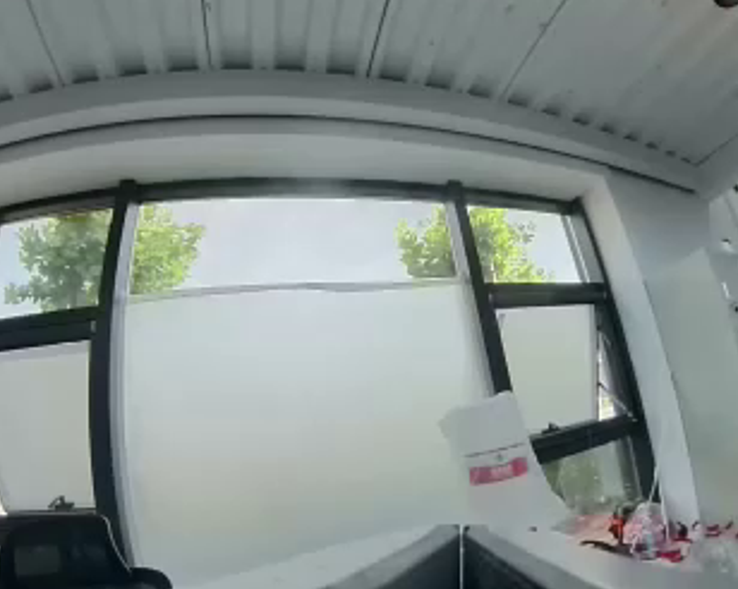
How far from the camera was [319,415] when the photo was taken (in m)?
1.530

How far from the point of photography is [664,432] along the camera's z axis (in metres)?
1.455

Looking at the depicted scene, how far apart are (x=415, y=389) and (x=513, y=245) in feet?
3.676

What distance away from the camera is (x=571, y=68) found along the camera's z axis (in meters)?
1.623

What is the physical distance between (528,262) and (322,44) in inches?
63.94

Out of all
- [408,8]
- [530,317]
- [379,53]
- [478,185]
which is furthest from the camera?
[478,185]

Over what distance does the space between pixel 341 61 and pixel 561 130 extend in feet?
4.285

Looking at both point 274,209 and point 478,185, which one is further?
point 478,185

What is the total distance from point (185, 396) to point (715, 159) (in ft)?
12.996

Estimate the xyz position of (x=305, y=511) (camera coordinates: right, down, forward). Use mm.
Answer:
(-295, 884, 1355)

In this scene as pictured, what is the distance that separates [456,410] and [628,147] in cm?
227.3

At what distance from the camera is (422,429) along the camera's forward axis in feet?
5.106

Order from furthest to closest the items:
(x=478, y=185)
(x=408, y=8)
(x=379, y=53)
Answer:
1. (x=478, y=185)
2. (x=379, y=53)
3. (x=408, y=8)

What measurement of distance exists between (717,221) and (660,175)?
0.842 m

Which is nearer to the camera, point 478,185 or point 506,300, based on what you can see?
point 506,300

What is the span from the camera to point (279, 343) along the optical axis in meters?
1.639

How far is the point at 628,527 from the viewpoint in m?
1.250

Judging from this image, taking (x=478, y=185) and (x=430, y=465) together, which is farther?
(x=478, y=185)

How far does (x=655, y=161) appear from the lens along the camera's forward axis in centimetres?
207.5

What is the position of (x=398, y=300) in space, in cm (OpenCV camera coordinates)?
(14.8, 2.9, 180.8)

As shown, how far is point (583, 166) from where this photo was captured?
1991 millimetres

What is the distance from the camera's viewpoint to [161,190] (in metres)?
1.822

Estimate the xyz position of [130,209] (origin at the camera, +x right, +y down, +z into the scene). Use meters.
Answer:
(-1.205, -0.441, 1.734)
